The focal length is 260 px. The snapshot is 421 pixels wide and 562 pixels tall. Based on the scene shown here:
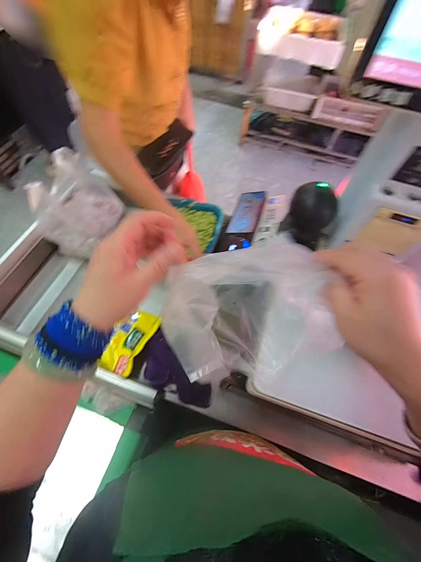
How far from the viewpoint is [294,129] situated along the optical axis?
2.48m

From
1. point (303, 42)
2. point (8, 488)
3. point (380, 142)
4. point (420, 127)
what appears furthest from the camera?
point (303, 42)

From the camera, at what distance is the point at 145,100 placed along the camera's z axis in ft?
2.12

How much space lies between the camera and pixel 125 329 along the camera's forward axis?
592mm

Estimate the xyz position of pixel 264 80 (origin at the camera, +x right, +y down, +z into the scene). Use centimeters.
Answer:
(42.8, -157.8, 202.4)

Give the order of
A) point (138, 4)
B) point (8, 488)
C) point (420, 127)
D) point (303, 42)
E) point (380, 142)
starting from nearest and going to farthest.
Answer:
point (8, 488) → point (420, 127) → point (380, 142) → point (138, 4) → point (303, 42)

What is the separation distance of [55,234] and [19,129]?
1.92 meters

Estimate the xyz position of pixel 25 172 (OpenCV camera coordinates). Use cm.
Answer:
(-152.7, -89.3, 212.0)

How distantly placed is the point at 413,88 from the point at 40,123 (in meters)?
1.87

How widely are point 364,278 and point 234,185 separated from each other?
2.10 m

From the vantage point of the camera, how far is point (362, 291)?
0.20 meters

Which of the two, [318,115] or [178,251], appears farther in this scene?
[318,115]

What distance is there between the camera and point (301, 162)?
7.787 ft

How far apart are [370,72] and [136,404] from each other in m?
0.67

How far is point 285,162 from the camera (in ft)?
7.81

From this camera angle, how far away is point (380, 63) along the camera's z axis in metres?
0.29

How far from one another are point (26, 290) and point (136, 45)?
65.7 cm

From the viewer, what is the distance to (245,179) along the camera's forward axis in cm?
223.1

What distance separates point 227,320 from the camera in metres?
0.38

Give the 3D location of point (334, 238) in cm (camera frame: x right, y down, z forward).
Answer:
(27.0, -9.3, 56.0)

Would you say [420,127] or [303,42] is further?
[303,42]

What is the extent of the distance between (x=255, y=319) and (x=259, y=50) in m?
2.29

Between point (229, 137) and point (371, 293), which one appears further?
point (229, 137)
